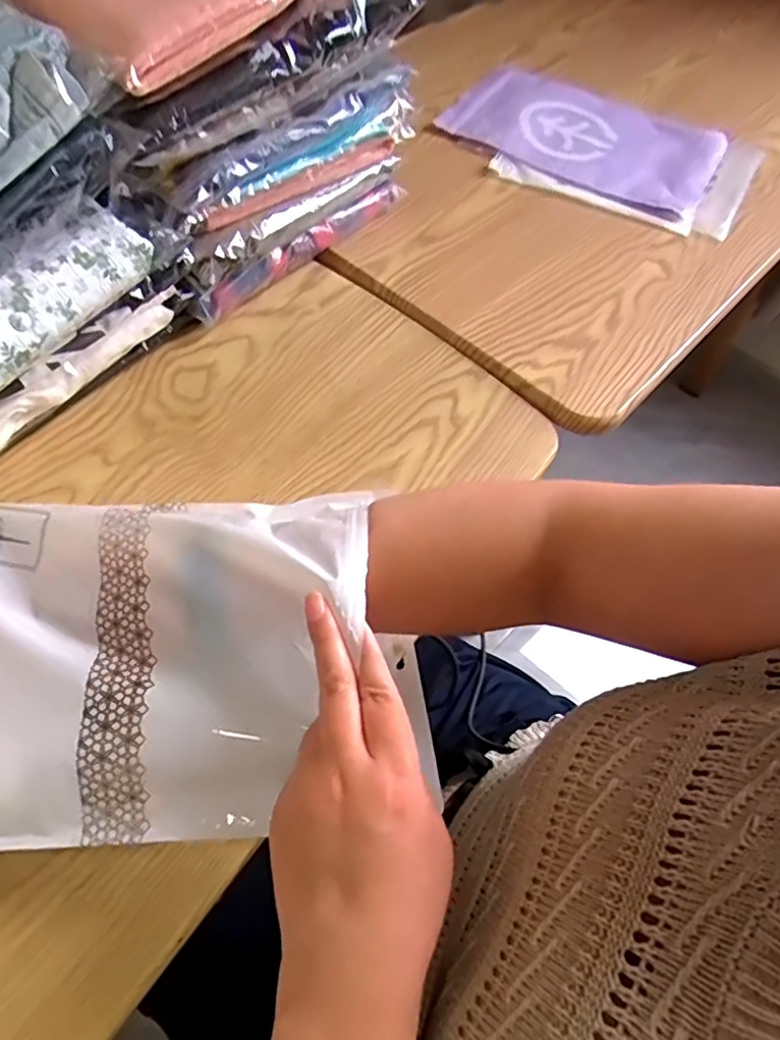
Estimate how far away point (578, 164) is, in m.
0.70
